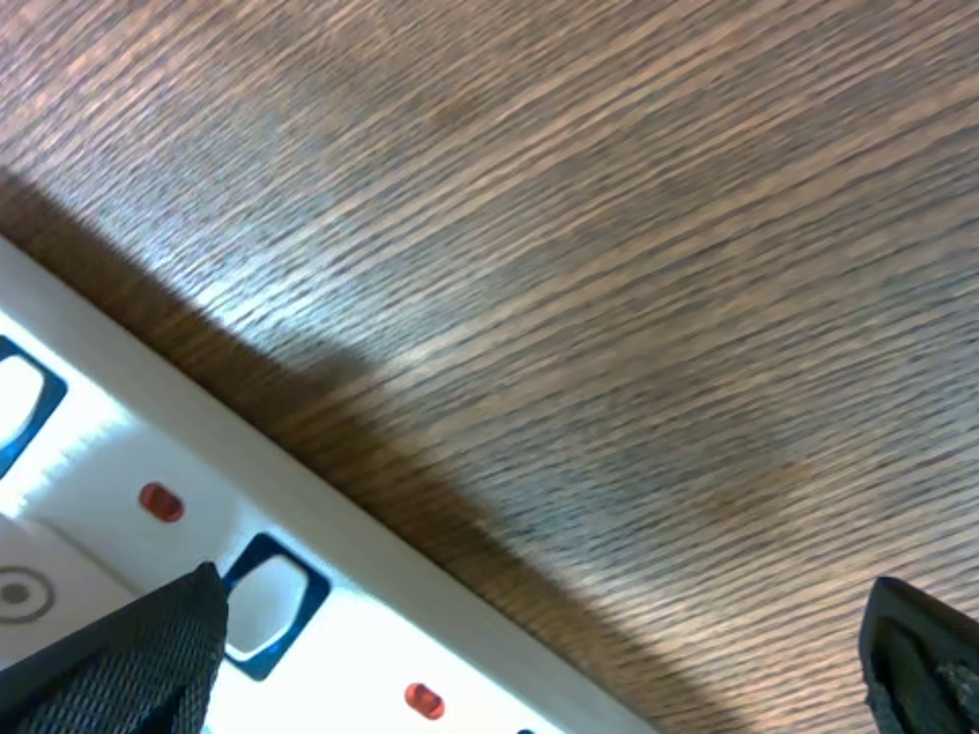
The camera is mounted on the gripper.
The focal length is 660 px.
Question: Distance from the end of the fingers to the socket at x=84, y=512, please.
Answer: 0.076 m.

